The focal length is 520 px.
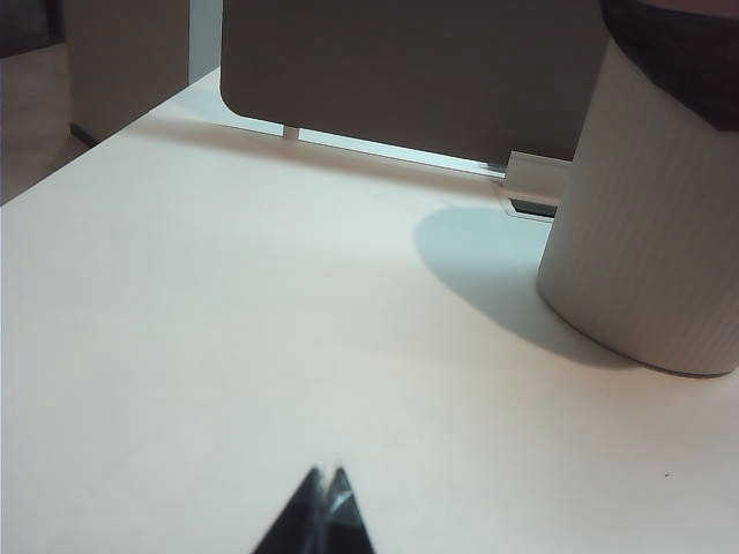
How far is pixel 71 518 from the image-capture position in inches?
9.16

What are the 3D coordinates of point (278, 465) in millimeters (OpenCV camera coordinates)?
(-53, 99, 278)

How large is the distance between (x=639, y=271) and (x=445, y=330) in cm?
15.3

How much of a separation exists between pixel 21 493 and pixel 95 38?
252.4 centimetres

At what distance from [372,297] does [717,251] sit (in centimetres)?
25.4

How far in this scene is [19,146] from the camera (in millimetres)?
2470

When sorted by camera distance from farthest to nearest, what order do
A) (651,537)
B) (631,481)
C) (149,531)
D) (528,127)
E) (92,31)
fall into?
1. (92,31)
2. (528,127)
3. (631,481)
4. (651,537)
5. (149,531)

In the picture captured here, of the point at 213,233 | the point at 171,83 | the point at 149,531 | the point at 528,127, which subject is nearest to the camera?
the point at 149,531

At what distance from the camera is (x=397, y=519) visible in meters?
0.26

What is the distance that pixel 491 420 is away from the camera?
0.34m

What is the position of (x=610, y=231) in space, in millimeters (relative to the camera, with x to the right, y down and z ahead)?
(179, -36, 408)

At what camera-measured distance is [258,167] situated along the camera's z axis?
650 millimetres

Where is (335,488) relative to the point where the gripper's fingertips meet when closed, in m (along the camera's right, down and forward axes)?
(-0.013, 0.071, 0.177)

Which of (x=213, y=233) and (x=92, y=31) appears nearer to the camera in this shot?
(x=213, y=233)

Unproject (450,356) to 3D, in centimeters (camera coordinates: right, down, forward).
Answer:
(5.3, 5.8, 39.1)

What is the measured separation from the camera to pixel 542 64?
709 mm

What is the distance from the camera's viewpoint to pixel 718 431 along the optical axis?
37.3 centimetres

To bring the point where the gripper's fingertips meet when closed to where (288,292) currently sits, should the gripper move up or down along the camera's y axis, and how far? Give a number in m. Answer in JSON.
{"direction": "up", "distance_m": 0.026}

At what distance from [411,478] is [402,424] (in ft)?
0.13

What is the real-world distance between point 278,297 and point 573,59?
543 millimetres

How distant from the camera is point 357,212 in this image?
23.16 inches

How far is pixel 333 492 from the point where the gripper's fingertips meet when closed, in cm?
18.8

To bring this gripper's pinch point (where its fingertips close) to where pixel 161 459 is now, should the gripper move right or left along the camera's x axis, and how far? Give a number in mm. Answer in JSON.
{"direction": "left", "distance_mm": 102}

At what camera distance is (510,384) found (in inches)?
14.76

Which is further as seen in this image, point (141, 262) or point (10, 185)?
point (10, 185)

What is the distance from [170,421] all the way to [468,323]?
241 mm
